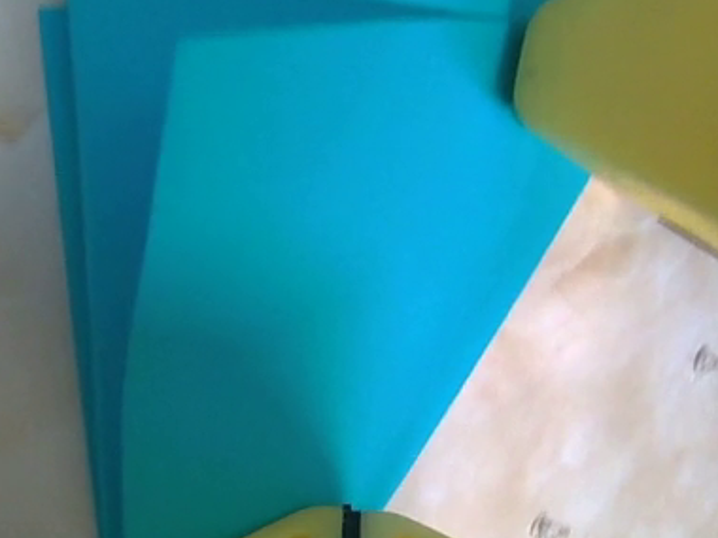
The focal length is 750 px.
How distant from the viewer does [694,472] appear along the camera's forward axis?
6.29 inches

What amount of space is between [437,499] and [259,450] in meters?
0.034

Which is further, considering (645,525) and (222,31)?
(645,525)

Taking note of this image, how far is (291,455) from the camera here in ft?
0.289

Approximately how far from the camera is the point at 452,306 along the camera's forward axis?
0.100 m

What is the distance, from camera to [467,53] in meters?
0.094

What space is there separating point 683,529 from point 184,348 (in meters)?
0.132

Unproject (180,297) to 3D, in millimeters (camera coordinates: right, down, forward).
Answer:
(-18, 3, 75)

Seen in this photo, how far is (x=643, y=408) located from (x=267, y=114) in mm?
98

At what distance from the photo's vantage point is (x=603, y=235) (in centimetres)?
12.1

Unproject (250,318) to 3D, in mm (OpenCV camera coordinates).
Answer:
(-12, 5, 81)

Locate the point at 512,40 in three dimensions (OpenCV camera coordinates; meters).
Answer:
(0.020, -0.030, 0.098)

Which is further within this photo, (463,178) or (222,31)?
(463,178)

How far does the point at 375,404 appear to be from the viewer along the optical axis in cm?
9.5

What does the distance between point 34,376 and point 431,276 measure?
50 mm

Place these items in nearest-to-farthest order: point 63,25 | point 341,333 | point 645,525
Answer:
point 63,25
point 341,333
point 645,525

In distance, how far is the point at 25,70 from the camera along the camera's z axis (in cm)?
6.3

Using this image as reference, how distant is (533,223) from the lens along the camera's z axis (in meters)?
0.108

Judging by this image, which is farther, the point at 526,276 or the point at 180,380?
the point at 526,276

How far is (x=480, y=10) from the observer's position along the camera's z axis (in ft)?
0.308

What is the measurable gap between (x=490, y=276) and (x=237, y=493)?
1.78 inches

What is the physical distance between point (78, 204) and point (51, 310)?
0.010 metres

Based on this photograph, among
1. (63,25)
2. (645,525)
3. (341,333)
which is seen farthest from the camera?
(645,525)
